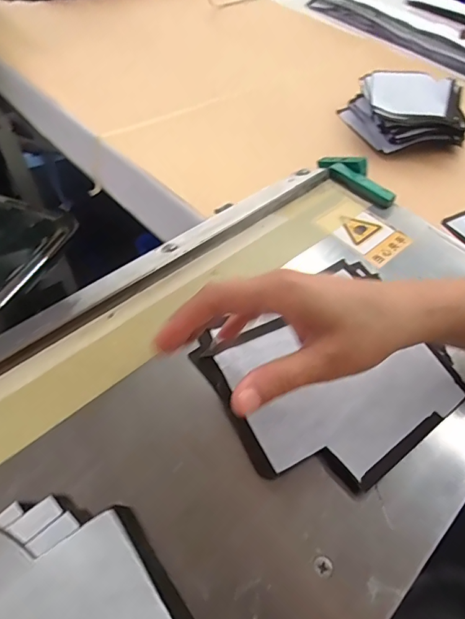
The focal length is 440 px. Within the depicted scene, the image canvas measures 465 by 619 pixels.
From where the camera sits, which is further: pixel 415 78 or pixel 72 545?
pixel 415 78

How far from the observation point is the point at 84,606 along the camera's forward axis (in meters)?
0.23

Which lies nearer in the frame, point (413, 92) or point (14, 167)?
point (413, 92)

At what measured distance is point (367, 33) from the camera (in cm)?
119.1

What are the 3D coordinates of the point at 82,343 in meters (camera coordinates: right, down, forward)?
(-0.112, 0.025, 0.351)

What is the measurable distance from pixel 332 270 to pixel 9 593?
312 millimetres

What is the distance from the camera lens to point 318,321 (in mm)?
235

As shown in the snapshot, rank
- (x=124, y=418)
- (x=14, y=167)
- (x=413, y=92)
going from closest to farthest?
(x=124, y=418) → (x=413, y=92) → (x=14, y=167)

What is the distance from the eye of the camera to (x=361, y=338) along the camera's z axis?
0.753ft

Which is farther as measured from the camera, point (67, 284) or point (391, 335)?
point (67, 284)

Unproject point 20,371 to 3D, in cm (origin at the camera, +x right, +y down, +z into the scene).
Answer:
(-15.1, 4.4, 33.7)

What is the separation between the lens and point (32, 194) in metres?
1.19

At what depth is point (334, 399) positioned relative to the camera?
0.30 m

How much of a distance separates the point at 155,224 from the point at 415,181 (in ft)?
1.54

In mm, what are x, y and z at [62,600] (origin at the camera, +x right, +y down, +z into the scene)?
(-79, 139, 224)

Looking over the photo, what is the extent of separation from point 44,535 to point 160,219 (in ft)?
1.74

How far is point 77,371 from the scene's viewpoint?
332 millimetres

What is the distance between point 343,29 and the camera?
1211 millimetres

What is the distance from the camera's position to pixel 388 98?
0.76 m

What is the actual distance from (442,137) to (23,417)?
0.78m

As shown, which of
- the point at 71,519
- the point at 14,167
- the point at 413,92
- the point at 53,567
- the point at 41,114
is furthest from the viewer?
the point at 14,167

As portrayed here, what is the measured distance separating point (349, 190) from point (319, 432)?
285 mm

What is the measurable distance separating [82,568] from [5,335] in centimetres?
18.5
